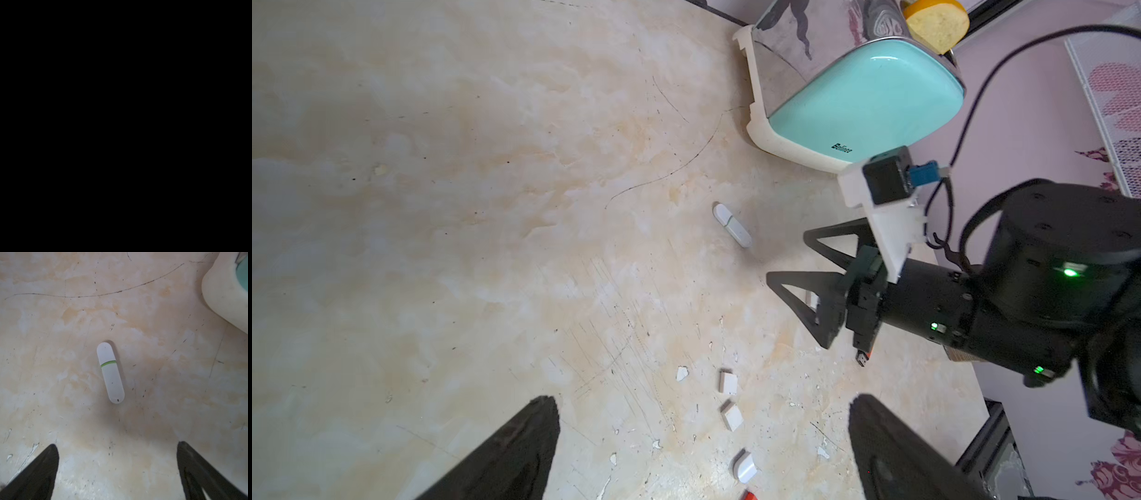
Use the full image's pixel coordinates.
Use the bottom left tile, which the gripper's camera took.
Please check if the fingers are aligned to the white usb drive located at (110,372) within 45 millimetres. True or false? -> true
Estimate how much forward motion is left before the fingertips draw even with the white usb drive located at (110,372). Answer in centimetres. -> 6.6 centimetres ahead.
